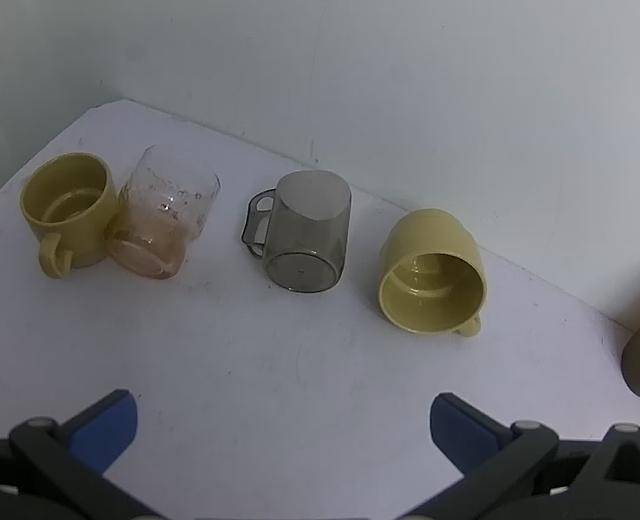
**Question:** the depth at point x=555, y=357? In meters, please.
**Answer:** Roughly 0.414 meters.

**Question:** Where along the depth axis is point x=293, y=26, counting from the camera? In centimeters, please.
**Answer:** Roughly 37.3 centimeters.

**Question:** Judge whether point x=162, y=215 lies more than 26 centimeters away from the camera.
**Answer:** Yes.

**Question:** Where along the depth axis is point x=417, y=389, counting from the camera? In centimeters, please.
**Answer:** Roughly 37.5 centimeters.

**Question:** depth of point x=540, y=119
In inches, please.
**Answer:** Roughly 13.2 inches.

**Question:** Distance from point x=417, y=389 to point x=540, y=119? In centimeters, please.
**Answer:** Roughly 25.1 centimeters.

